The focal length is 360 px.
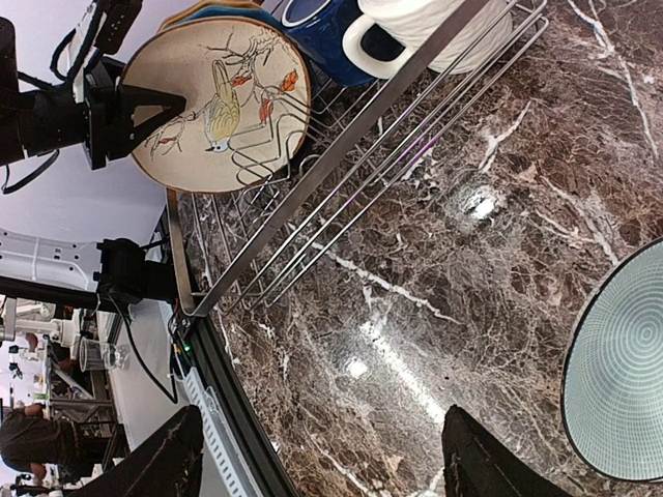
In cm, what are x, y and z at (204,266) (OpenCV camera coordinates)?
(-17.7, 2.6, 51.7)

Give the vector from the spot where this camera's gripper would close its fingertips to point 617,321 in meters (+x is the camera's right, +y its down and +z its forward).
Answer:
(0.144, -0.017, 0.036)

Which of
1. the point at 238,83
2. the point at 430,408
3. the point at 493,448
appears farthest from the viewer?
the point at 238,83

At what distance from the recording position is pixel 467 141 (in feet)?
0.858

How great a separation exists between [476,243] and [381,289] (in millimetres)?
89

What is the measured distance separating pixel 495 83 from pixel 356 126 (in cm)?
14.9

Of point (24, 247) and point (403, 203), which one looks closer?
point (403, 203)

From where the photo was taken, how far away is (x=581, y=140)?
0.640ft

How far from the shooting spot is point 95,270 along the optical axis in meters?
0.435

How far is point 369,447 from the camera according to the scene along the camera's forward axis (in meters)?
0.267

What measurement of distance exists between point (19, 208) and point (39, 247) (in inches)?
9.93

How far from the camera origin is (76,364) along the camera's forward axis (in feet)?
9.278

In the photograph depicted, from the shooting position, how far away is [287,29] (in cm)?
27.2

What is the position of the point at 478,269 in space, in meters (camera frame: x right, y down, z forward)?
(0.112, 0.015, 0.239)

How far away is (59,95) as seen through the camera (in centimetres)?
21.6

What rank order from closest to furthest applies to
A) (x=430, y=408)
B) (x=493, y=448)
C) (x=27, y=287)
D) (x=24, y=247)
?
(x=493, y=448)
(x=430, y=408)
(x=24, y=247)
(x=27, y=287)

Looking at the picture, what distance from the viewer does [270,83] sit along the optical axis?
33.1 centimetres

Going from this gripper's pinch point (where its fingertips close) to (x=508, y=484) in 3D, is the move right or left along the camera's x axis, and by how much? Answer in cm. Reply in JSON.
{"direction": "right", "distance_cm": 3.7}

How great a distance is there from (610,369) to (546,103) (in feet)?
0.632

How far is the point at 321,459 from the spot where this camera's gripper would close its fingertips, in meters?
0.252

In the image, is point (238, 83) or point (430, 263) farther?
point (238, 83)

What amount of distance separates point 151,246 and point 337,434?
53.0 centimetres

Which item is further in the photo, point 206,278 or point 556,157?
point 206,278

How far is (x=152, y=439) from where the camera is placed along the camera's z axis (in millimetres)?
71

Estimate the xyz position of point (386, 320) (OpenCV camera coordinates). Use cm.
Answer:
(5.3, 5.8, 28.4)

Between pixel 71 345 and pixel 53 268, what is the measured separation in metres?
0.976

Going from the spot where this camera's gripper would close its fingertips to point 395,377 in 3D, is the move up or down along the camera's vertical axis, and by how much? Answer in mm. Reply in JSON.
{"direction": "down", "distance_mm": 50}
